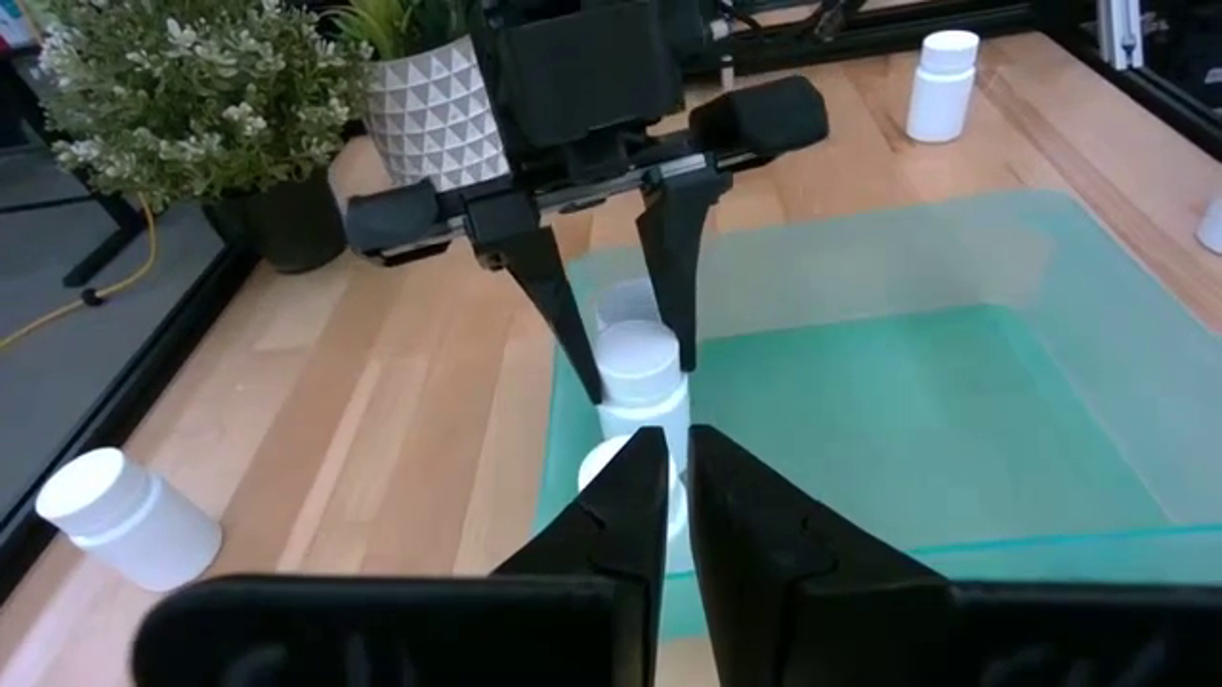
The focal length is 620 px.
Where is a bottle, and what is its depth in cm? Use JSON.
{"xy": [944, 77], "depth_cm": 45.2}
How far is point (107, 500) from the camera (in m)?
0.265
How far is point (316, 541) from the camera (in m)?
0.307
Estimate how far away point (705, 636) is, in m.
0.245
